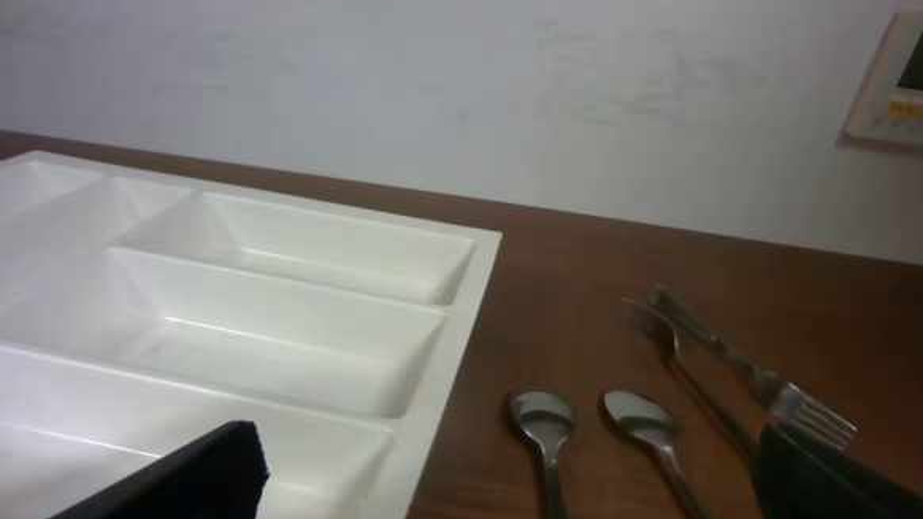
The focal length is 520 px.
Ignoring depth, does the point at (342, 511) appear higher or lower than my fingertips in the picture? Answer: Lower.
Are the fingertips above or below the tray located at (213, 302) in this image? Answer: Below.
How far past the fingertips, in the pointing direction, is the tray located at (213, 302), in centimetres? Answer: 24.2 centimetres.
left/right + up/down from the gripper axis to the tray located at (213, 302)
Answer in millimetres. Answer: 206 millimetres to the left, 107 millimetres down.
